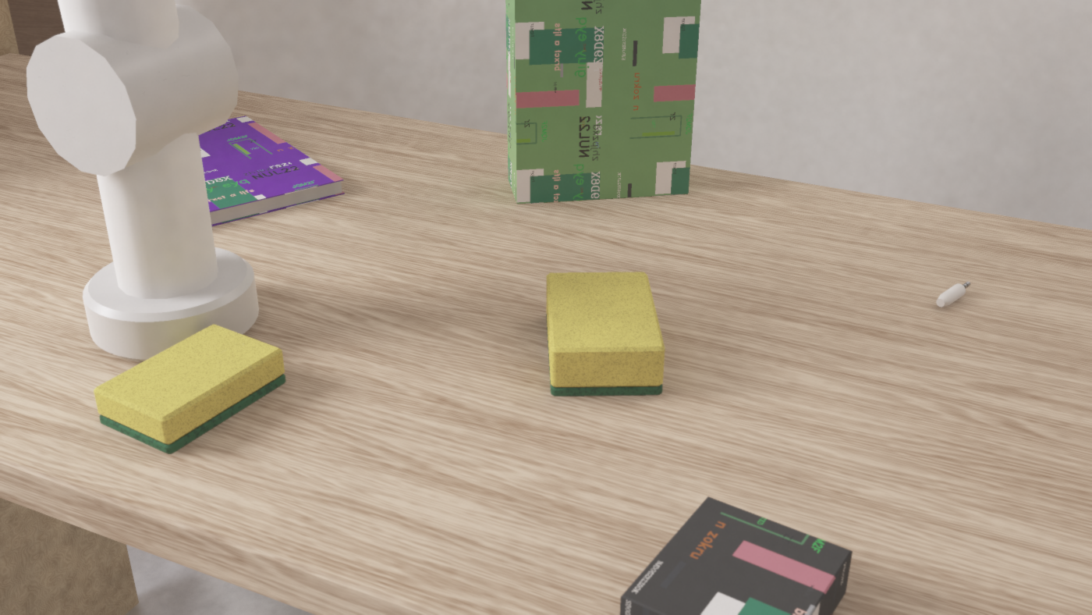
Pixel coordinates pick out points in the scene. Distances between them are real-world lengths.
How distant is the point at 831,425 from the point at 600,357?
139 millimetres

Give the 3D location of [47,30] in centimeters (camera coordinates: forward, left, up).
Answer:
(427.3, 188.3, 104.5)

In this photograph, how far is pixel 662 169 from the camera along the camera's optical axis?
0.949 m

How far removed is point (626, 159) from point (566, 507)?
423mm

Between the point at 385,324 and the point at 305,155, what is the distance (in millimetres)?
306

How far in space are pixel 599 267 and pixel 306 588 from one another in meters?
0.368

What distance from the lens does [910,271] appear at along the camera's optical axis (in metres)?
0.833

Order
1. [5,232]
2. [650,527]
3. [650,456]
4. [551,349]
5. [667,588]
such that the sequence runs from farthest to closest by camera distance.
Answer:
[5,232], [551,349], [650,456], [650,527], [667,588]

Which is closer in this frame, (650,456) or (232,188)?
(650,456)

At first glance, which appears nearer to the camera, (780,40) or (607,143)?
(607,143)

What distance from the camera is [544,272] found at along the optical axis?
0.830 meters

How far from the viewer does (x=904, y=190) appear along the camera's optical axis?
3.773 ft

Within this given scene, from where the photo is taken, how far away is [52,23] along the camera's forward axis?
4.253 m

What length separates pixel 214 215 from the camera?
902 mm

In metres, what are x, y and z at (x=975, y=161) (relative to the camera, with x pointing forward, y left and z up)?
(1.107, -0.421, 0.143)

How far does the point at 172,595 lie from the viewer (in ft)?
5.861

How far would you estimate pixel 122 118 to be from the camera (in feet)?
2.089
